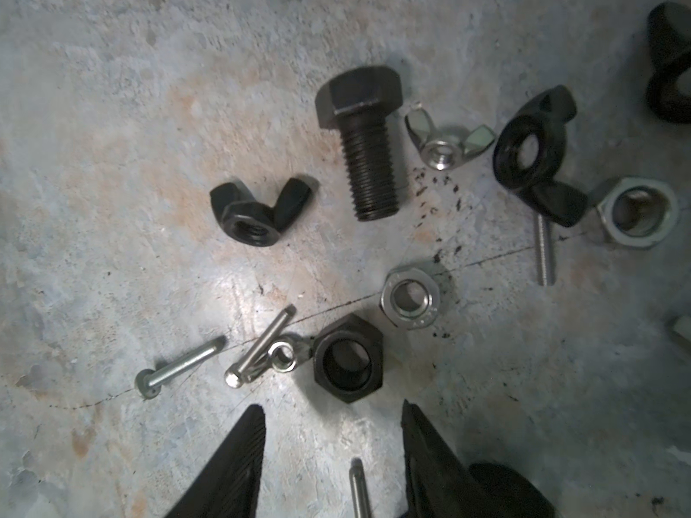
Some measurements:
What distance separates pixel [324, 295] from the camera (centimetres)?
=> 11.0
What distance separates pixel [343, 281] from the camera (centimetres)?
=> 10.9
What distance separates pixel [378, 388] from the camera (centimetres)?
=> 10.2
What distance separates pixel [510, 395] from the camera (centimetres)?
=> 10.5
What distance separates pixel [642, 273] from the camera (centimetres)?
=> 9.9
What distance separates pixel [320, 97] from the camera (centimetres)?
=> 9.5
